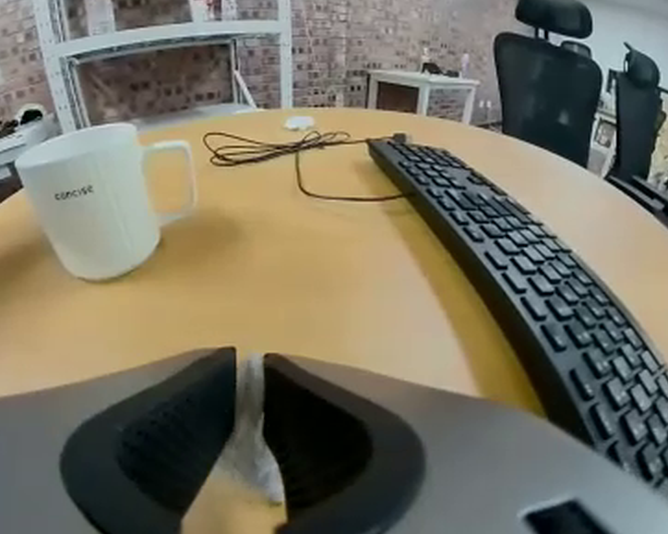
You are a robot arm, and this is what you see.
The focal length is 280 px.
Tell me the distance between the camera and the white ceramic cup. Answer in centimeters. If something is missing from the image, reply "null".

12 cm

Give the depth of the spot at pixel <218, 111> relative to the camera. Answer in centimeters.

117 cm

